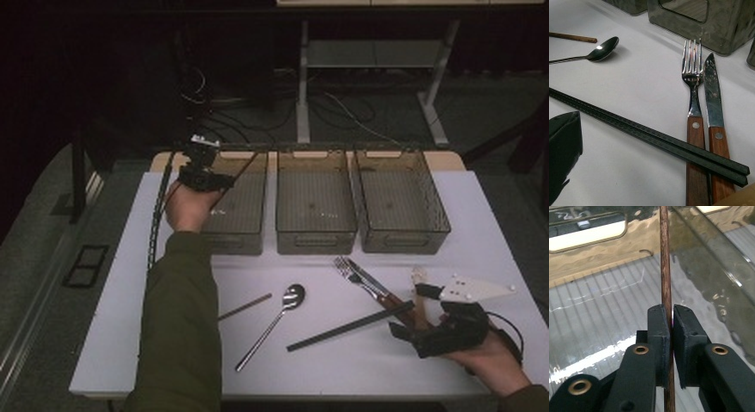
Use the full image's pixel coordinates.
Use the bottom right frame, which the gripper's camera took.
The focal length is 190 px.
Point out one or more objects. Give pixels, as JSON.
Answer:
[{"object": "brown chopstick", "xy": [665, 258]}]

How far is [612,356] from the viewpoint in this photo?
17.3 cm

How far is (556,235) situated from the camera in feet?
0.555

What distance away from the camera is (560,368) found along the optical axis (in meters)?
0.162

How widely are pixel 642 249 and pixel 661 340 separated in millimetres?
174

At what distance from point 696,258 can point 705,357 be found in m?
0.119

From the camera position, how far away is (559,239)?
0.569 ft

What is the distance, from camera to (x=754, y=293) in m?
0.154

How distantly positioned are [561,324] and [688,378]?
145 millimetres

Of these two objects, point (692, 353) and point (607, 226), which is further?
point (607, 226)

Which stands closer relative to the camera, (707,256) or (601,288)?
(707,256)

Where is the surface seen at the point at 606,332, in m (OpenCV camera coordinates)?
(-0.045, 0.023, 0.183)

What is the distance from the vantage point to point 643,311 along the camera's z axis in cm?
19.9

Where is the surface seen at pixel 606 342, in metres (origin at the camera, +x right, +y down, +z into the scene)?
(-0.044, 0.032, 0.179)

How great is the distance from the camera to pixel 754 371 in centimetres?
15.2

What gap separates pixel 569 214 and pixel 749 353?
7.52 inches

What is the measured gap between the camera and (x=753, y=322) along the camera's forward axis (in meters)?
0.137
